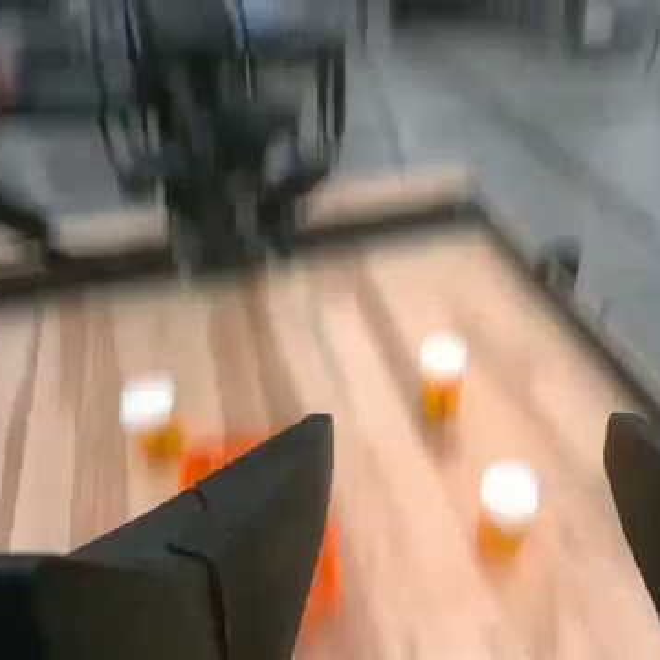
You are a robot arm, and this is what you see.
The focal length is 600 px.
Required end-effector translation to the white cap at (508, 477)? right: 0.063 m, down: 0.211 m and forward: 0.297 m
